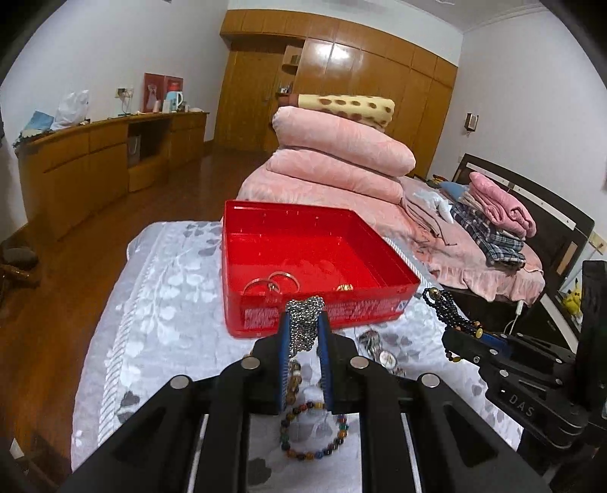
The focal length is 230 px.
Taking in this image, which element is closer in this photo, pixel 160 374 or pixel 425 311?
pixel 160 374

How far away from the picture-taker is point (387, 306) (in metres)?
0.283

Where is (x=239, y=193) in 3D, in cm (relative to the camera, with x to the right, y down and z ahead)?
(-23.9, -24.4, 82.8)

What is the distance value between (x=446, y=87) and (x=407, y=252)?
12.057ft

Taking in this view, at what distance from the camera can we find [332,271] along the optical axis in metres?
0.385

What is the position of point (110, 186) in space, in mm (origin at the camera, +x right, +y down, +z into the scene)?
(-1340, -500, 1144)

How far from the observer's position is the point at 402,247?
523mm

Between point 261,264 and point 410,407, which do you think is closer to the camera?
point 410,407

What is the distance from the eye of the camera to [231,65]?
270.6 cm

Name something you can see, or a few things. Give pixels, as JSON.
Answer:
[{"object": "silver chain", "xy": [302, 321]}]

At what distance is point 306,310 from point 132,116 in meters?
1.892

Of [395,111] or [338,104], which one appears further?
[395,111]

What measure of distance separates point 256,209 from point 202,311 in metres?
0.207

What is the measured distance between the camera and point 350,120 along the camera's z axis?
87.6 centimetres

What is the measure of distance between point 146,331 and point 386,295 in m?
0.281

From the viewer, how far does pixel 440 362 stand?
257mm

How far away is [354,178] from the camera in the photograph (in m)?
0.950

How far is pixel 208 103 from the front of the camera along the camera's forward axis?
2812 millimetres
